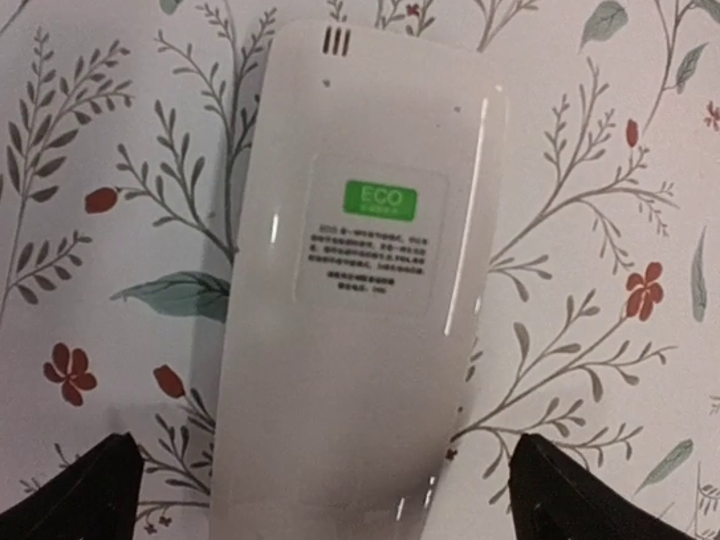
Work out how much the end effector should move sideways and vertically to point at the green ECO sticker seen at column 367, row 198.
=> 0.8 centimetres right, 5.5 centimetres up
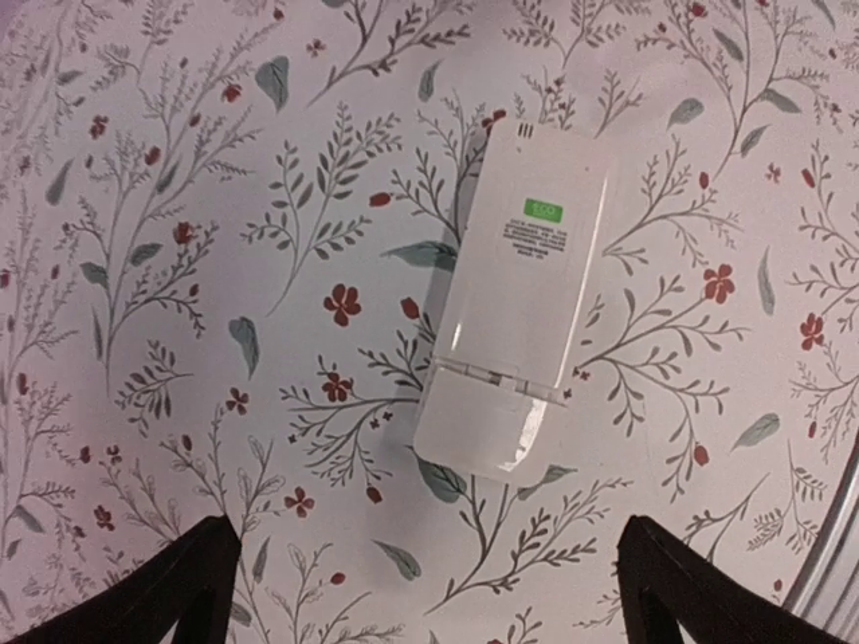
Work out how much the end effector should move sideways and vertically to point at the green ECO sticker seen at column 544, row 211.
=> 4.5 centimetres right, 5.2 centimetres up
